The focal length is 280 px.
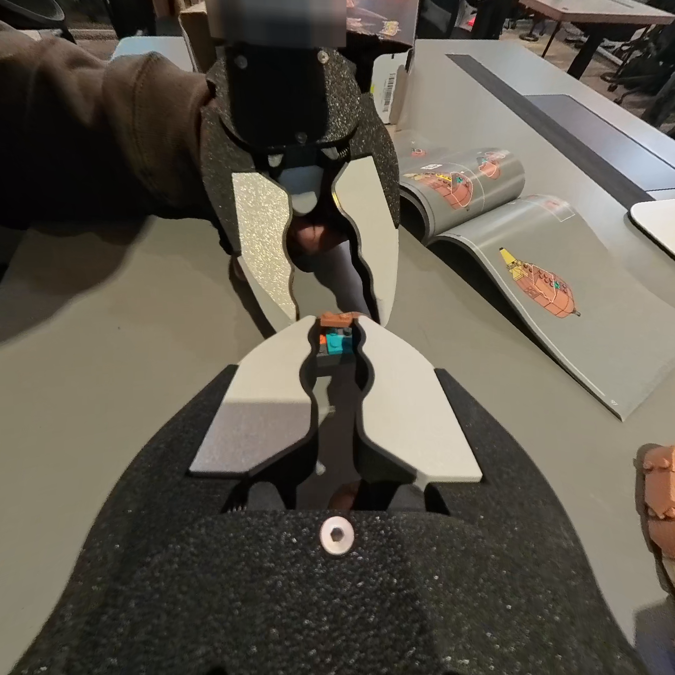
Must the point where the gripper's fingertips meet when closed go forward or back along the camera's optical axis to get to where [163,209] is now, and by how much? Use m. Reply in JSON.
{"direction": "forward", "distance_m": 0.102}

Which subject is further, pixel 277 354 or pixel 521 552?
pixel 277 354

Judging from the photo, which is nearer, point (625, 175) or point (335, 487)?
point (335, 487)

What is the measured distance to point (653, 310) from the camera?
22.3cm

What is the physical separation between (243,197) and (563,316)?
9.06 inches

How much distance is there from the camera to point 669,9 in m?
2.58

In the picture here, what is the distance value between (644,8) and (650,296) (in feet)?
9.03

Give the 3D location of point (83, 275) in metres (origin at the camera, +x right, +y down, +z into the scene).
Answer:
(-0.190, -0.046, 0.212)

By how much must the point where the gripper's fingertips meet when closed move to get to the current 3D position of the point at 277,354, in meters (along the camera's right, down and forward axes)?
(-0.021, 0.014, -0.045)

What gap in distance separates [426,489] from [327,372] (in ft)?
0.41

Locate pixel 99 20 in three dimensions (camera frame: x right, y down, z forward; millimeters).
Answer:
(-2340, -3114, 2783)

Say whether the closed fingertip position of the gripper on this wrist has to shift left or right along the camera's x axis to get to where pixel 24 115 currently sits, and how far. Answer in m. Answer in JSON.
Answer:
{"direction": "left", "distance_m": 0.203}

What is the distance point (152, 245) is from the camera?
23.2cm

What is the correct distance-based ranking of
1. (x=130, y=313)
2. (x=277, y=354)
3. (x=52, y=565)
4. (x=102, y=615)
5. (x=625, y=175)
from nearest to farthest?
1. (x=102, y=615)
2. (x=277, y=354)
3. (x=52, y=565)
4. (x=130, y=313)
5. (x=625, y=175)

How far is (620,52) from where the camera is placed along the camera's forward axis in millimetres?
3136

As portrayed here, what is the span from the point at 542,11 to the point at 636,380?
2377 millimetres

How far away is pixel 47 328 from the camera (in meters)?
0.19

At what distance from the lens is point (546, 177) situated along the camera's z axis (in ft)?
1.06

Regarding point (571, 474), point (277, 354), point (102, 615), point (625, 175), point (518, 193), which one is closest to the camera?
point (102, 615)

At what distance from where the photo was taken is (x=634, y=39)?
3046 mm

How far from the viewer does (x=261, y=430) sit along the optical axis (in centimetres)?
7.3

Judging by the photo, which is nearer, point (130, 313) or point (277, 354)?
point (277, 354)

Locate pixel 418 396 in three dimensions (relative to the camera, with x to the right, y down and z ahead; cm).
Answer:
(2.4, 1.8, 8.5)

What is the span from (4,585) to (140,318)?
141 mm

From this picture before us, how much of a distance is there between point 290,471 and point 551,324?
217 mm

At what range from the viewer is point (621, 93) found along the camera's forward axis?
272.5 centimetres

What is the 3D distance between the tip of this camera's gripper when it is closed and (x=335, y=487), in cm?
8.8
